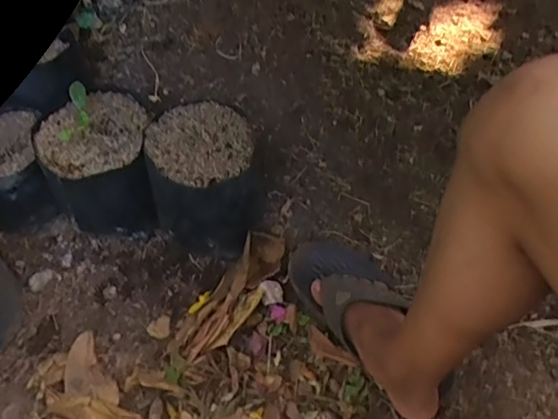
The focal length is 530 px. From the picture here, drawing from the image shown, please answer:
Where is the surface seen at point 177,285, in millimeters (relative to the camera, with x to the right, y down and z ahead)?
(-142, 108, 750)

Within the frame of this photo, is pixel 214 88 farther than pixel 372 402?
Yes

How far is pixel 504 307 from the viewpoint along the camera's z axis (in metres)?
0.391

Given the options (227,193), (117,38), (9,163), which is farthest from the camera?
(117,38)

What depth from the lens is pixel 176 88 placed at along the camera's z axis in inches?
37.57

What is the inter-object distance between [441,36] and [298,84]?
0.987ft

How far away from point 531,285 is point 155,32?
2.903 ft

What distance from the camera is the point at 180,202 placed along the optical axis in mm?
651

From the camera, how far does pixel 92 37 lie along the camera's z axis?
3.430 ft

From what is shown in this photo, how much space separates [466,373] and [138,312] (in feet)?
1.421

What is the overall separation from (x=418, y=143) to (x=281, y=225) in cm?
27.3

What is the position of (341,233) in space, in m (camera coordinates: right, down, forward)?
(0.090, 0.035, 0.775)

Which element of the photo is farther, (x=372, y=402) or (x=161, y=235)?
(x=161, y=235)

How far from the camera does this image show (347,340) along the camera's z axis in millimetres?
653

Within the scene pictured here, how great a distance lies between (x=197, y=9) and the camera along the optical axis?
106.3 cm

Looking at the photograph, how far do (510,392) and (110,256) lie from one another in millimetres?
558

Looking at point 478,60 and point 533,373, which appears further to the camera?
point 478,60

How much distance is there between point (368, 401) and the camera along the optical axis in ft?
2.103

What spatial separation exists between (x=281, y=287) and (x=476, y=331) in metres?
0.328

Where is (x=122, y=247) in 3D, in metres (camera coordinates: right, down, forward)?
(-0.227, 0.055, 0.773)

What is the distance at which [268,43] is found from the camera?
3.317 feet

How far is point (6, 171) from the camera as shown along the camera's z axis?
0.722 meters

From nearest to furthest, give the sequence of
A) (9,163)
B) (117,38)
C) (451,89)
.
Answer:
(9,163) → (451,89) → (117,38)
